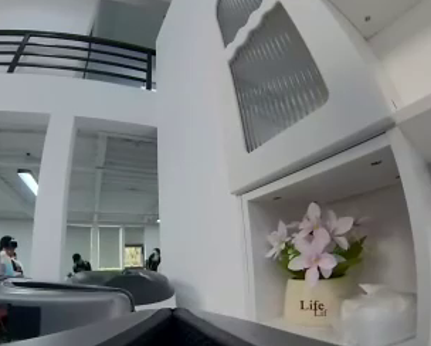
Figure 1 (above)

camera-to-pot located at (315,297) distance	30 cm.
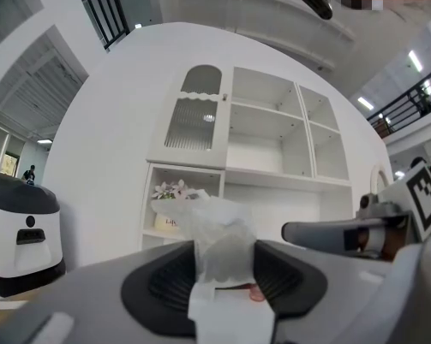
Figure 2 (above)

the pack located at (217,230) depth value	8 cm.
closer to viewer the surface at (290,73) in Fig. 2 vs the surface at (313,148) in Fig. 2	The surface at (313,148) in Fig. 2.
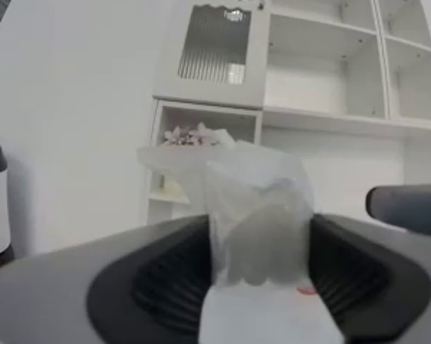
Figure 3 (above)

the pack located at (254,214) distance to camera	9 cm.
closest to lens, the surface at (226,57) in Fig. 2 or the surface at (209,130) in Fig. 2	The surface at (209,130) in Fig. 2.
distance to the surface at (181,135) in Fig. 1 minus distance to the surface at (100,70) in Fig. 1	-75 cm.
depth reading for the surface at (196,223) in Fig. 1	107 cm.
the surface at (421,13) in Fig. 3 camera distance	48 cm.
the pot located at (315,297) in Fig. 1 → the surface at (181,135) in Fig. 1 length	124 cm.
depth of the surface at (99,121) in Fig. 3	81 cm.
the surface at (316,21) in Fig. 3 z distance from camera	52 cm.
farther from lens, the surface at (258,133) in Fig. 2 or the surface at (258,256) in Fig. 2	The surface at (258,133) in Fig. 2.
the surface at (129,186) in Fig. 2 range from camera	65 cm.
